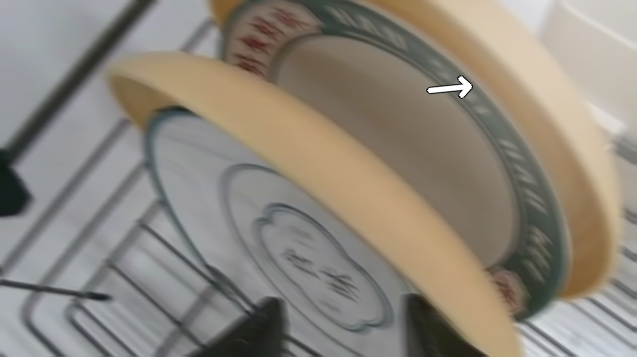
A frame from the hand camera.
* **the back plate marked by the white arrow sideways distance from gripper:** 0.038m right
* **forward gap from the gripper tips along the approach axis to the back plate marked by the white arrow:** 0.059m
